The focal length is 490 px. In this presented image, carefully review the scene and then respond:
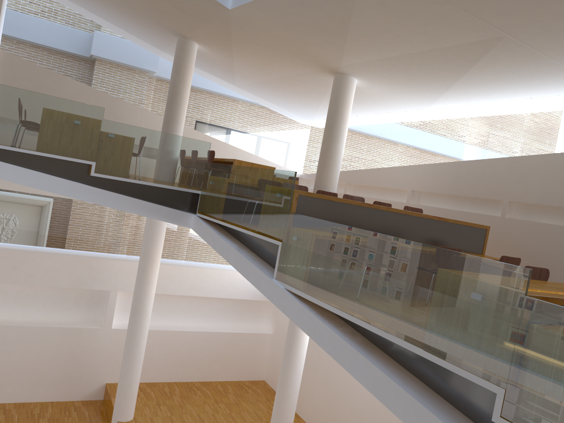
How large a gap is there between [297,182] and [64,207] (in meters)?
5.80

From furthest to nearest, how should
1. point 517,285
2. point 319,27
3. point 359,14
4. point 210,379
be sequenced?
point 210,379 > point 319,27 > point 359,14 > point 517,285

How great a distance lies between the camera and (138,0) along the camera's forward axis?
8.77 meters

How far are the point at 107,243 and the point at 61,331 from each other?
2.20m

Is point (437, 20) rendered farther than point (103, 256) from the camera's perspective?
No

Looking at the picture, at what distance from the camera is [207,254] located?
41.8ft

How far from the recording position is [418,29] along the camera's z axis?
6103mm

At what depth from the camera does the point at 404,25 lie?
20.0 feet

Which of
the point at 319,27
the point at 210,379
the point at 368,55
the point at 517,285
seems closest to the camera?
the point at 517,285

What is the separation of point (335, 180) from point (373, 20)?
3.33 metres

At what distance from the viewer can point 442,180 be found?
8.83 metres

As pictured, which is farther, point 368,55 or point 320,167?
point 320,167

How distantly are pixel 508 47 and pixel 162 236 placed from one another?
7.09 meters

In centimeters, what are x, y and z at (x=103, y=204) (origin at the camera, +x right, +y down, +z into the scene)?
(-255, -10, 698)

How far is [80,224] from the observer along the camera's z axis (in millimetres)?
11260

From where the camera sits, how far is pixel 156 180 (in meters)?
7.26

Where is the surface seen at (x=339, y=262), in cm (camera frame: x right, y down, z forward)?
(54, 48, 455)

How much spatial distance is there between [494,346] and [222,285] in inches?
398

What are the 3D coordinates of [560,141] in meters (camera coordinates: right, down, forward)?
(4.03, -1.02, 7.08)

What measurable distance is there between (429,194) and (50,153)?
6.59 metres

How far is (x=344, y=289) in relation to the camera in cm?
444

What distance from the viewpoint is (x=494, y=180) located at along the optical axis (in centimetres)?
784

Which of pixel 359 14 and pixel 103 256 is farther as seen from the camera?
pixel 103 256
